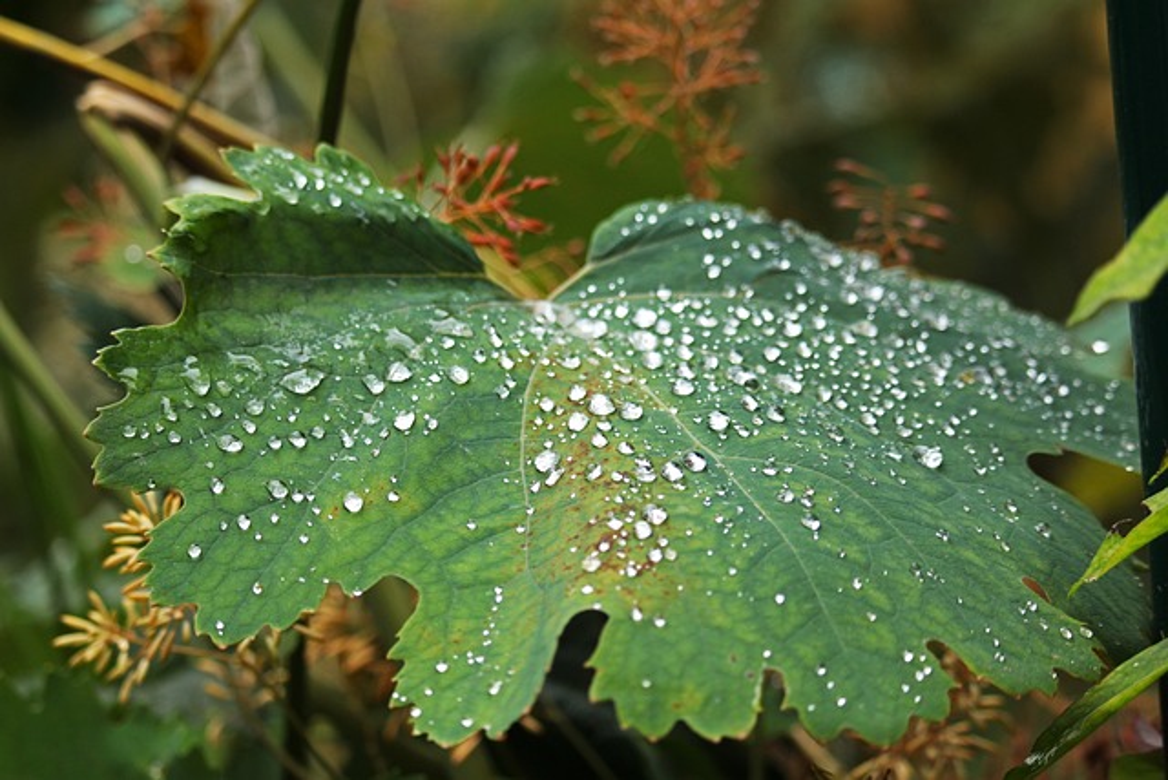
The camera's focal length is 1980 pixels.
Work out how far the green leaf seen at (615, 457) is from the camera's viewpoint. In cm, please. Round it. Digits only.
Answer: 37
Tell me the distance between the camera and the reddish plant sprout seen at (484, 198). In cm, please. Round it. Digits only.
Answer: 44
Which sits in front relative to the camera, the point at (393, 284) or the point at (907, 654)?
Answer: point at (907, 654)
For this image, determine the depth of the point at (712, 512). In cm, please. Round it. Digits only.
Answer: 36
Estimate how far from the lens the point at (369, 448) is. In cm, please. Round it. Digits only.
Answer: 37
Tell me the distance between the reddish plant sprout seen at (484, 198) and the point at (393, 284). In cm, please. Round it. Digits only.
Answer: 4
What's the as-the-crow-flies distance from the point at (369, 448) to the green leaf seen at (615, 457)? In cm, please. Round it. Digits only.
Answer: 5
